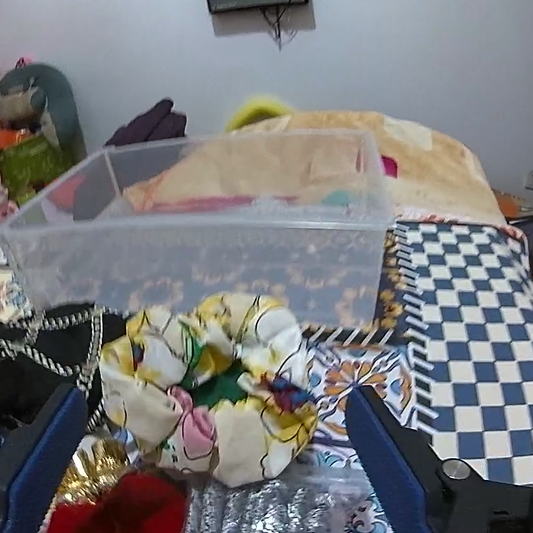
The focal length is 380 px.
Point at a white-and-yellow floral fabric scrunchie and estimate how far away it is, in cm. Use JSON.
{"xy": [209, 386], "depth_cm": 15.1}
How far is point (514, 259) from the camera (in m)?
0.240
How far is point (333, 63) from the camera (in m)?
1.269
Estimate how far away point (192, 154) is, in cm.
33.1
